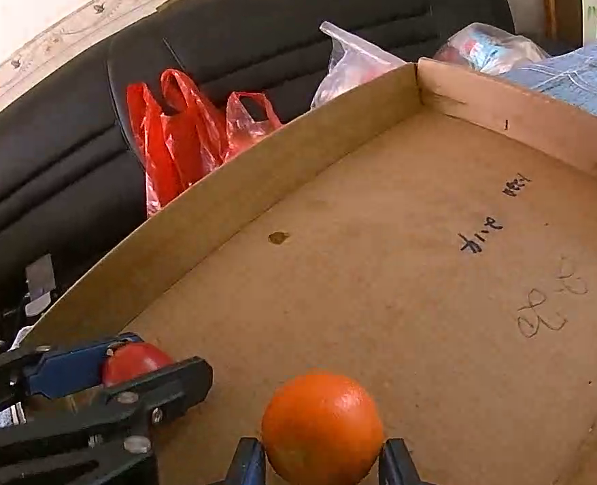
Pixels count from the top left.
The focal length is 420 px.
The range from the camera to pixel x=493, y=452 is 4.6 in.
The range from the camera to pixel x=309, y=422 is 4.0 in.
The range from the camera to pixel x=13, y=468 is 2.6 in.
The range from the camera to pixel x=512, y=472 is 4.3 in.
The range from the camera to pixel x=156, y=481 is 3.3 in.
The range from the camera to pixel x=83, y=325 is 7.4 in.
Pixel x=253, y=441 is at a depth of 4.2 in.
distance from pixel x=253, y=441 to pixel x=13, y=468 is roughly 2.6 in
